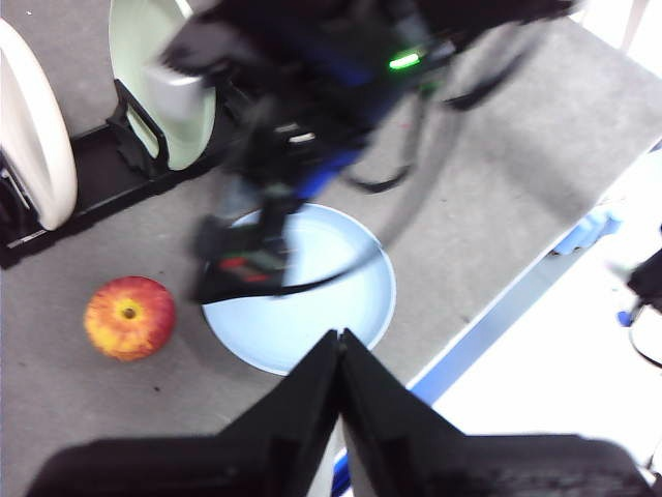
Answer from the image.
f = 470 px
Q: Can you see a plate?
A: yep
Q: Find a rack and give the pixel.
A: (104, 175)
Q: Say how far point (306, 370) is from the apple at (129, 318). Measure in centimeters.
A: 34.8 cm
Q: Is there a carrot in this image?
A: nope
